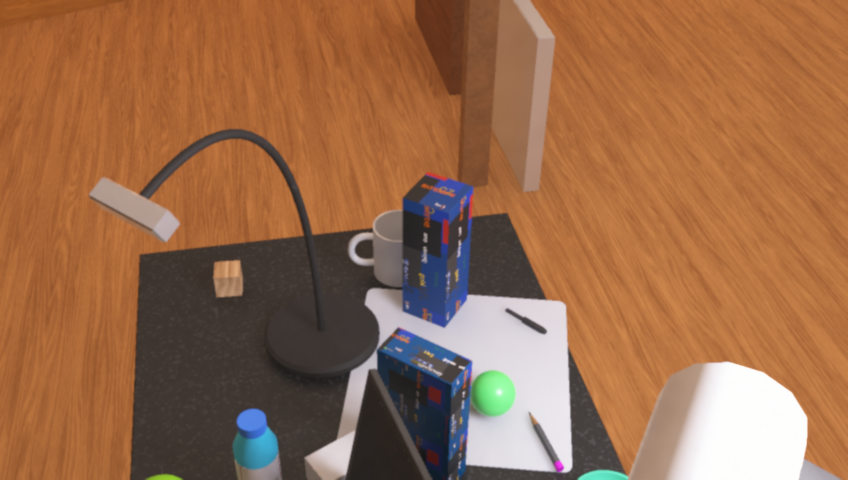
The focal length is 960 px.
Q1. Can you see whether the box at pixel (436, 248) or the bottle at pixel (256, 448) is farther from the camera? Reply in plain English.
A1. Probably the box.

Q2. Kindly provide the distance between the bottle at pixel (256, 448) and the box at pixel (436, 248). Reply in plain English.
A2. That's roughly 1.2ft.

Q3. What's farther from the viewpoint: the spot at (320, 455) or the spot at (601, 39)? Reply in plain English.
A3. The spot at (601, 39), I'd say.

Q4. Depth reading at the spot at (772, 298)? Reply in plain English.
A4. The spot at (772, 298) sits about 8.7ft away.

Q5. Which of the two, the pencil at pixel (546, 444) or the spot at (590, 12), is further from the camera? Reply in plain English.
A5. The spot at (590, 12).

